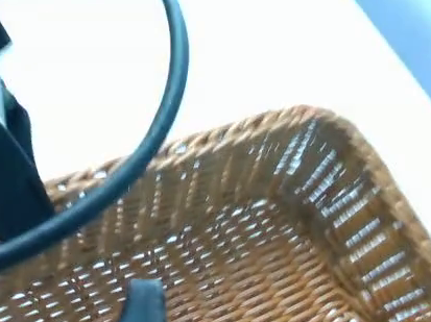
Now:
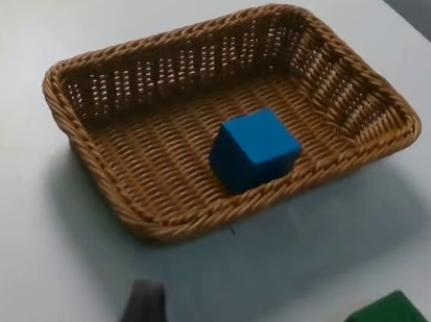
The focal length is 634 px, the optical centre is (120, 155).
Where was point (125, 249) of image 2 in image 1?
out of view
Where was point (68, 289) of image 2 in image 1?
out of view
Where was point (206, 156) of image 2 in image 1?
out of view
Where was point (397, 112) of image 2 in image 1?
out of view
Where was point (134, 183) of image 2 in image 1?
out of view
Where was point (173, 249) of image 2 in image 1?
out of view
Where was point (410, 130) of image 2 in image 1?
out of view
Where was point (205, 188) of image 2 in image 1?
out of view
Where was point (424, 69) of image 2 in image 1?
out of view
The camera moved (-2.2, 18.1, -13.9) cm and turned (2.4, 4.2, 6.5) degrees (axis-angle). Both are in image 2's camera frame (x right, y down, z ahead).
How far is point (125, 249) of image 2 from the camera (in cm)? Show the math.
Same point in image 1: out of view, so can't triangulate
Depth ≈ 51.1 cm
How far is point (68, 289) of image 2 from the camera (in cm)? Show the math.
Same point in image 1: out of view, so can't triangulate
Depth ≈ 48.1 cm
